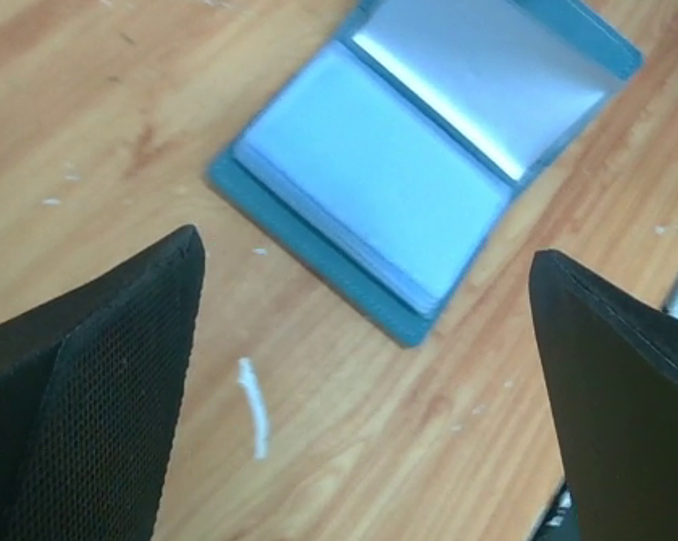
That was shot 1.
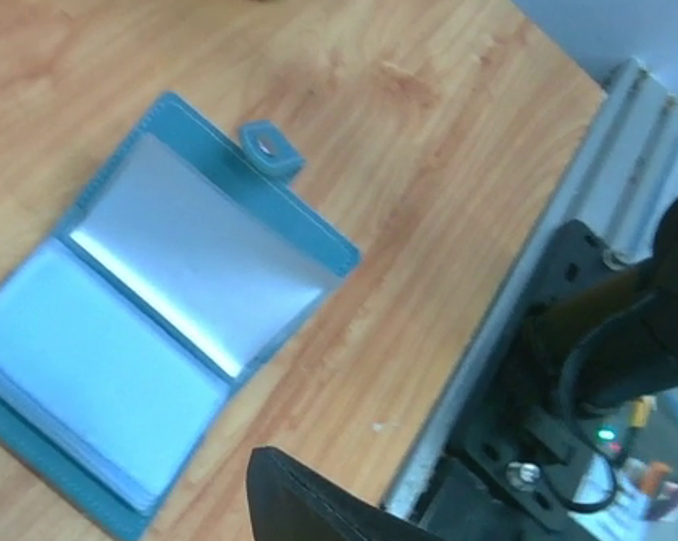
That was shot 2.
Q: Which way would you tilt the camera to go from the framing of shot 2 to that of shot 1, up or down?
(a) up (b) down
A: b
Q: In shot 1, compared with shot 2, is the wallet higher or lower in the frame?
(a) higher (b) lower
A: a
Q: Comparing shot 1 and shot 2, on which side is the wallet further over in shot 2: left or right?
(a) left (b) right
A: a
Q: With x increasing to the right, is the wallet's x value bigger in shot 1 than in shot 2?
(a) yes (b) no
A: a
